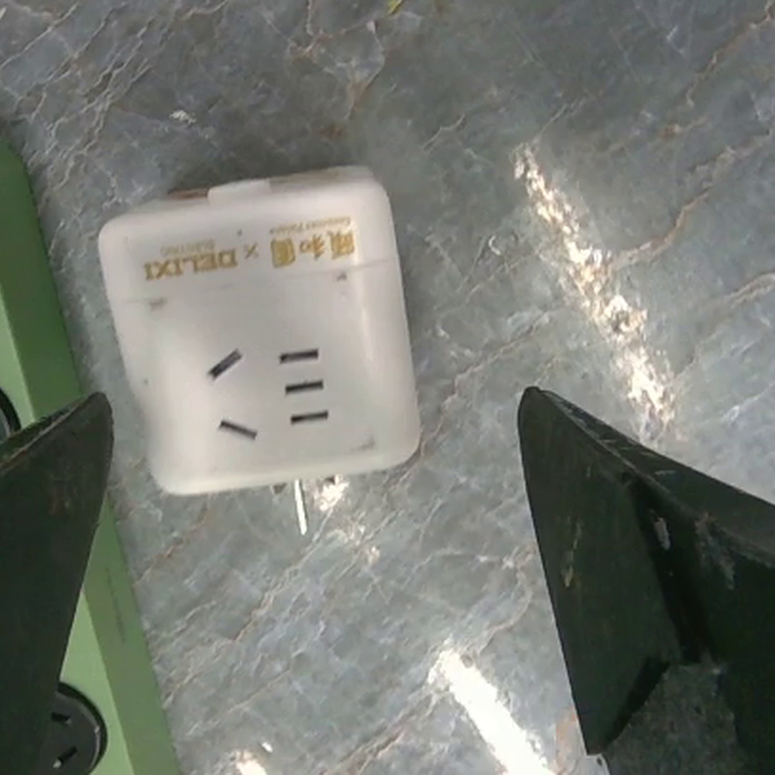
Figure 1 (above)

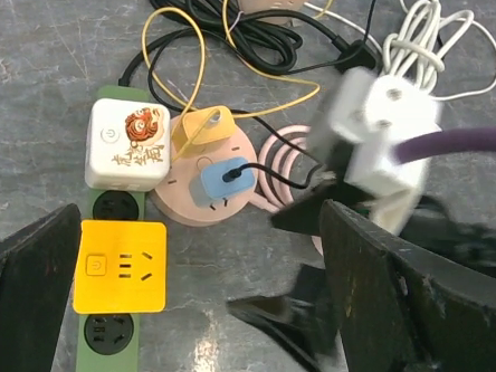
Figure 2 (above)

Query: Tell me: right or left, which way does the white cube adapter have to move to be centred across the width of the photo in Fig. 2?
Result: right
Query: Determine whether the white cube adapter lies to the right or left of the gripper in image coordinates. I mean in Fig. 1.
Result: left
